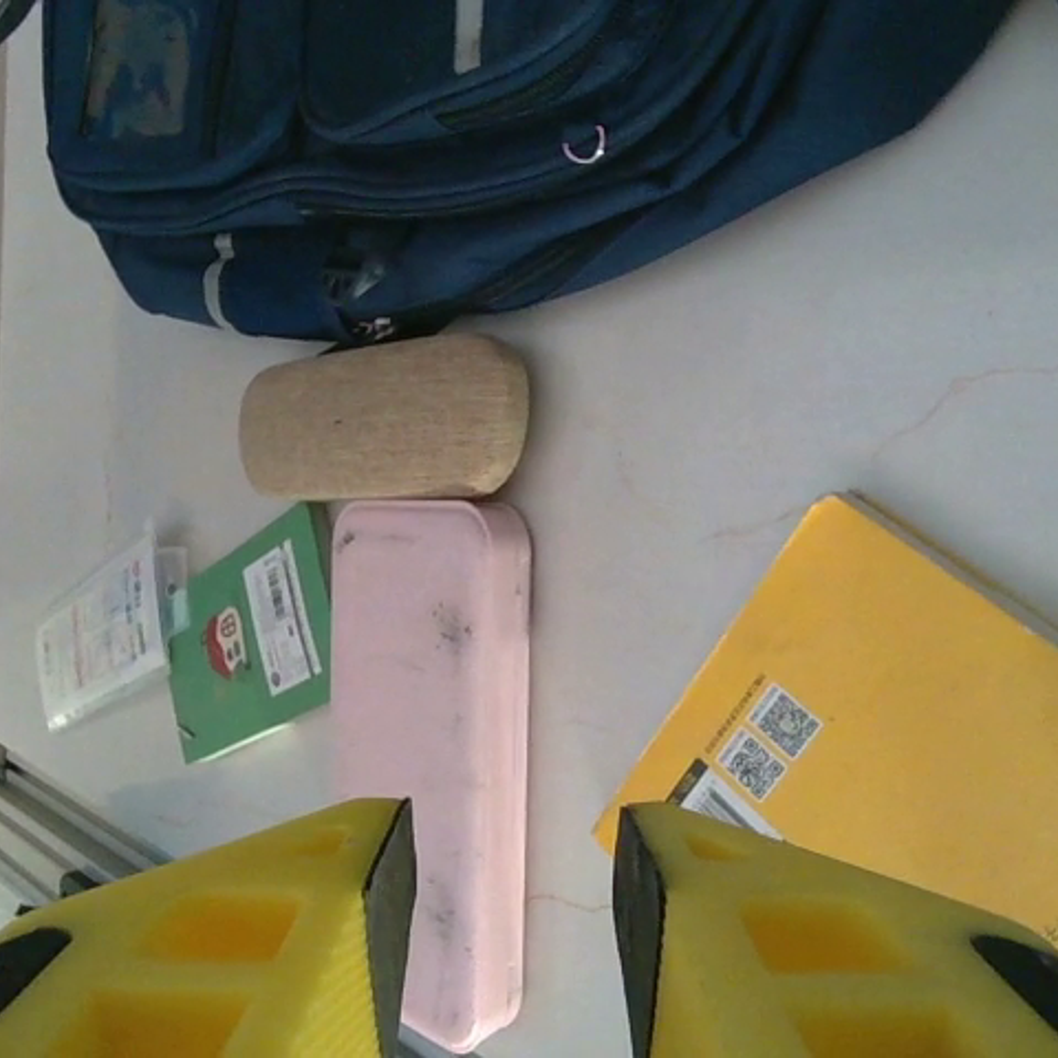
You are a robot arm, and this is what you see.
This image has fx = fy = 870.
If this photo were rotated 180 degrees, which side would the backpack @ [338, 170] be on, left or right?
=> right
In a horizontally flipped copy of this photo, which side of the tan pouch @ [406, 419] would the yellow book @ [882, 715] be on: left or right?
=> left
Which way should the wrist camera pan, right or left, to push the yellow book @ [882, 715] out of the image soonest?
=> left
